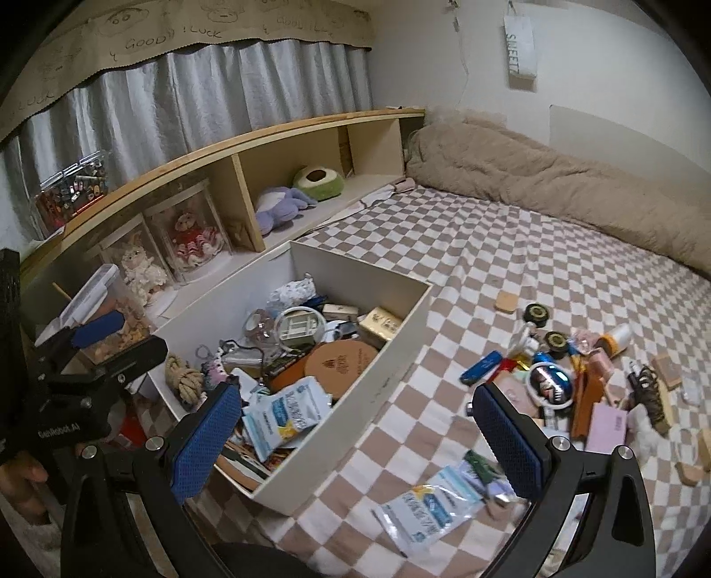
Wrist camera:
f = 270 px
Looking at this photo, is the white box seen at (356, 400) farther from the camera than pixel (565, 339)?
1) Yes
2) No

2

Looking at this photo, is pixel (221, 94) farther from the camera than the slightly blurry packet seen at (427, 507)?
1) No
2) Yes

2

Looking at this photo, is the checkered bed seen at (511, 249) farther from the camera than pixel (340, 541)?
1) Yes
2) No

1

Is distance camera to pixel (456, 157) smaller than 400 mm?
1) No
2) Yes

1

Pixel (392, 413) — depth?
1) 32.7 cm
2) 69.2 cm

1

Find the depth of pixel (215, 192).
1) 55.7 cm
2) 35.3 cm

1

